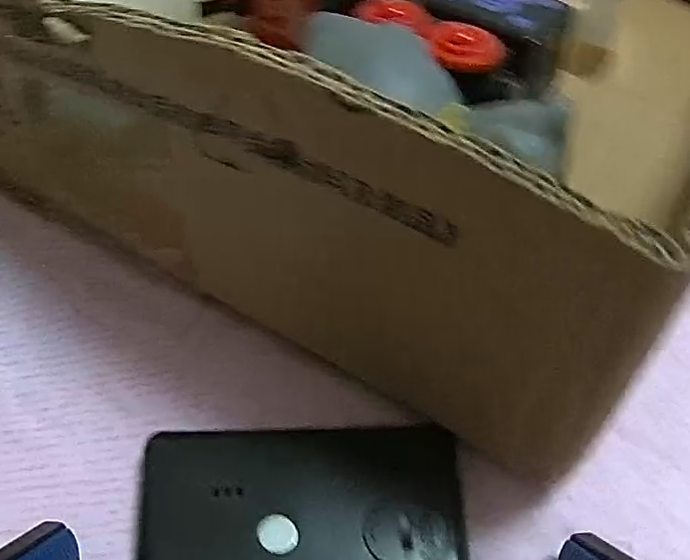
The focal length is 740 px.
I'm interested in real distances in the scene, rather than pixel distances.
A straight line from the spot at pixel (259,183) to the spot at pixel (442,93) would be 0.05 meters long.
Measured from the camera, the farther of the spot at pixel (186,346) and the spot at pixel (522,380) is the spot at pixel (186,346).
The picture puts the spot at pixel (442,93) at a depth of 0.16 meters.
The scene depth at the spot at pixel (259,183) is 0.14 meters.
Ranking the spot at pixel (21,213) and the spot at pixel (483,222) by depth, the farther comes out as the spot at pixel (21,213).
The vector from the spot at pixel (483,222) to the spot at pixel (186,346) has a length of 0.09 meters.
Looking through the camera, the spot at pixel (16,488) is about 0.15 meters away.
